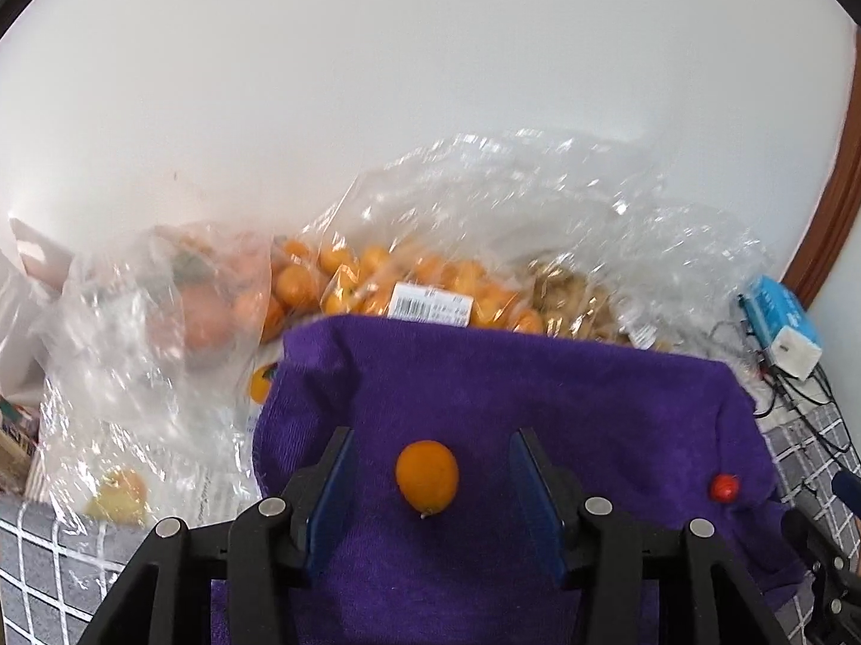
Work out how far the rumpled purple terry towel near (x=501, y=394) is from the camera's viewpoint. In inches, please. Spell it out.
nine inches
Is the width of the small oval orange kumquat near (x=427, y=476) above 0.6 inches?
yes
